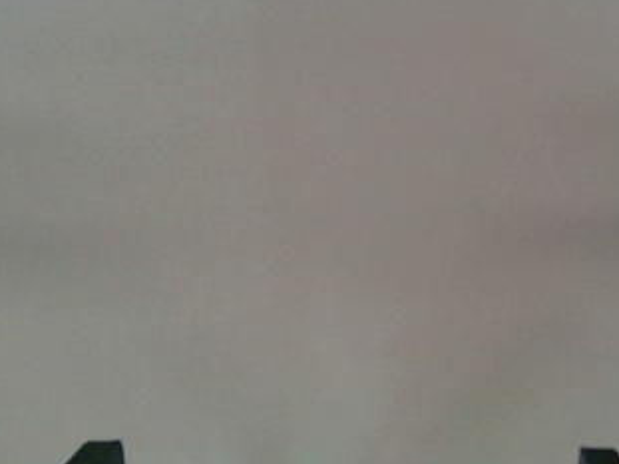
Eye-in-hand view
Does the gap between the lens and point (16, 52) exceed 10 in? yes
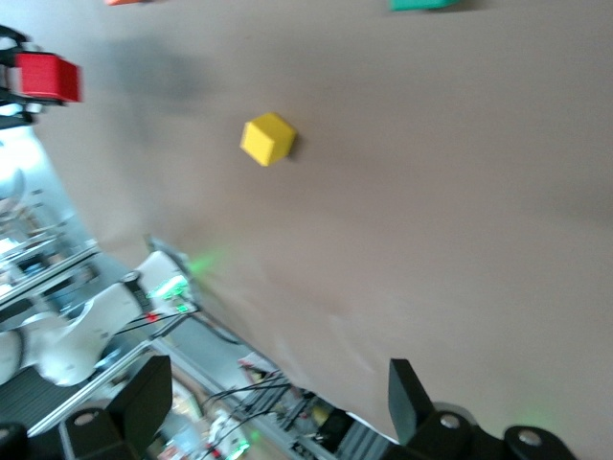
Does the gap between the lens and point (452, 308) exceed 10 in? yes
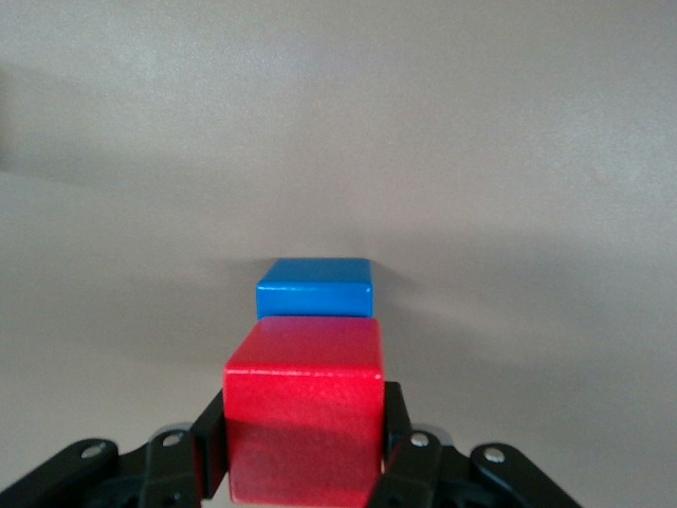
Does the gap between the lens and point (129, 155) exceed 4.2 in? yes
